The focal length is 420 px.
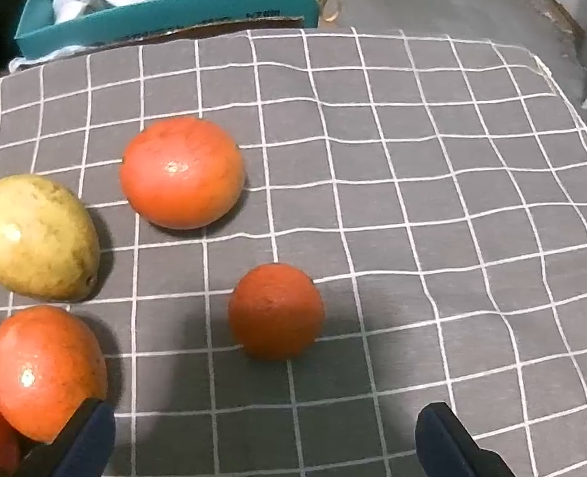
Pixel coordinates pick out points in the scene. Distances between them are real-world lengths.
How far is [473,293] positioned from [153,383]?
0.181 metres

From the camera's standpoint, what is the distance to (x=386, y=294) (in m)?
0.222

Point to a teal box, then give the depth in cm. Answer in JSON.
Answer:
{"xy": [173, 13], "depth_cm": 39.9}

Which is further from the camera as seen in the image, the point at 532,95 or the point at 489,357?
the point at 532,95

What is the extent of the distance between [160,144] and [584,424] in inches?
10.69

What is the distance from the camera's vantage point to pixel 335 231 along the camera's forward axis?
0.798ft

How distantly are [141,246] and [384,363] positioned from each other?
0.494 feet

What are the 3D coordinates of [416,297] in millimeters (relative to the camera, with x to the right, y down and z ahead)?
(67, 31, 221)

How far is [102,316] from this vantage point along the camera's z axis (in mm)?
211

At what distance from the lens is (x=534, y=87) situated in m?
0.285

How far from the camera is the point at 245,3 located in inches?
16.24

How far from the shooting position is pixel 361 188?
0.258 metres

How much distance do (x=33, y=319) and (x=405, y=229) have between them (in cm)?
20.4

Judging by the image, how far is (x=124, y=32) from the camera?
1.312ft

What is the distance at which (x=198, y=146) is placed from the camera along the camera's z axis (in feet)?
0.662

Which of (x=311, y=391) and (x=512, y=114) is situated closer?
(x=311, y=391)

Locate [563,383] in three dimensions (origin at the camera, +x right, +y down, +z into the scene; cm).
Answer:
(15.1, 7.3, 18.8)

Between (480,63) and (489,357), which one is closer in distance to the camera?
(489,357)
